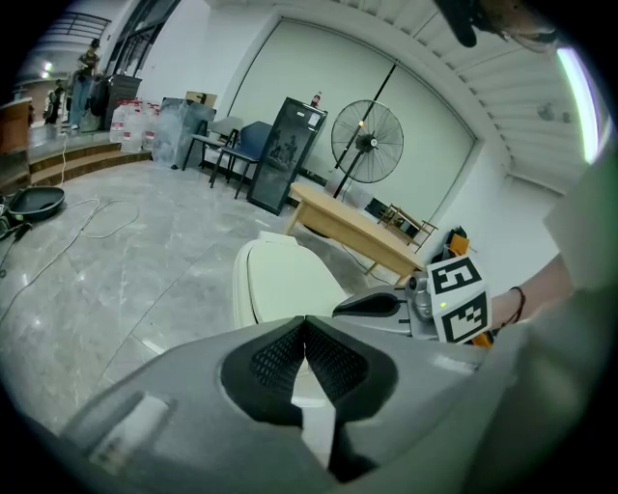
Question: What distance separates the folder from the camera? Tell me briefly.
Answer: The camera can't see the folder from here.

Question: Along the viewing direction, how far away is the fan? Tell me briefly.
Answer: The distance between the lens and the fan is 113.0 cm.

